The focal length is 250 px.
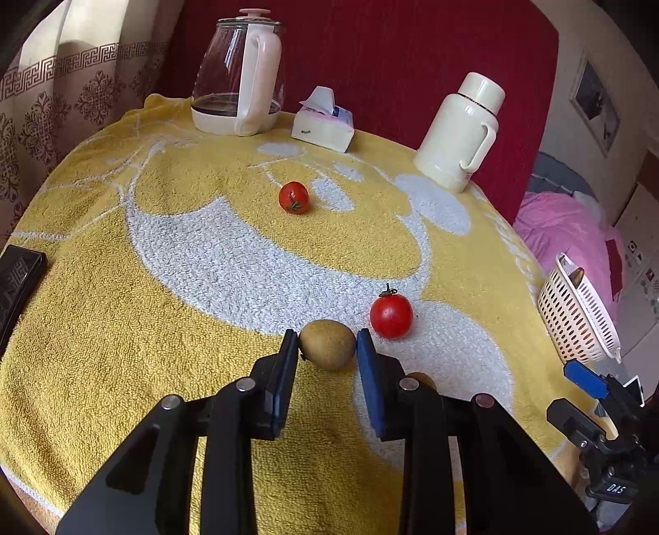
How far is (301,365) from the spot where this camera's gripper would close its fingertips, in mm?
23

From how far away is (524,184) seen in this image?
38.73 inches

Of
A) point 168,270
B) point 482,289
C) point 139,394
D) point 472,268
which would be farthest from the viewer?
point 472,268

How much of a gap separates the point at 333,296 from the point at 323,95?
15.36 inches

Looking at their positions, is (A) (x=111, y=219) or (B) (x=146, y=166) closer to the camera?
(A) (x=111, y=219)

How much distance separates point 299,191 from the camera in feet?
0.705

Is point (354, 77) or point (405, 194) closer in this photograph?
point (405, 194)

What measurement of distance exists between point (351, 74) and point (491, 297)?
0.876 meters

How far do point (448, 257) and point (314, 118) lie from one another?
27.5 cm

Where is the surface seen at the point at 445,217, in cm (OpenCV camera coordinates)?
(16.7, -7.6, 32.4)

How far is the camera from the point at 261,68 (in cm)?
21.7

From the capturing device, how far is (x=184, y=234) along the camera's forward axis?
0.170m

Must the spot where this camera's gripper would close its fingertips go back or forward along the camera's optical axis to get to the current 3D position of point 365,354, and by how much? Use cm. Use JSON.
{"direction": "back", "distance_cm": 3.0}

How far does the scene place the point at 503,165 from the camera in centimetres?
92.3

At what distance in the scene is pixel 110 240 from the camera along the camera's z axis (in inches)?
5.45

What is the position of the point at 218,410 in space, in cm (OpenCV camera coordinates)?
(-3.3, 4.2, 6.4)

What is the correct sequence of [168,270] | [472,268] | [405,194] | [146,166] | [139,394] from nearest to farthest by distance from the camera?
[139,394], [168,270], [146,166], [472,268], [405,194]

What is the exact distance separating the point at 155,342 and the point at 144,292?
3.6cm

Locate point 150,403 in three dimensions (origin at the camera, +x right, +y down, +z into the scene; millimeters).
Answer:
(-87, 64, 89)

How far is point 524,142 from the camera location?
2.808 feet

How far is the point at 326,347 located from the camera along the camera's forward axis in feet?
0.380

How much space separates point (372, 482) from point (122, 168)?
34.4 centimetres

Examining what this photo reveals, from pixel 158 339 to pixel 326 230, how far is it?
161 millimetres

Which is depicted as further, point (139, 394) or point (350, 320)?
point (350, 320)

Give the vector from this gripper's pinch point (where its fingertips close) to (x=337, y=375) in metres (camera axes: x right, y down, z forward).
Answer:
(0.006, 0.025, 0.005)

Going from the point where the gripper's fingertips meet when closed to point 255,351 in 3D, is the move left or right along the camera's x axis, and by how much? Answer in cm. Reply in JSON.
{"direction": "left", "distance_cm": 3.9}

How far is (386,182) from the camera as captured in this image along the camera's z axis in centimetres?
33.2
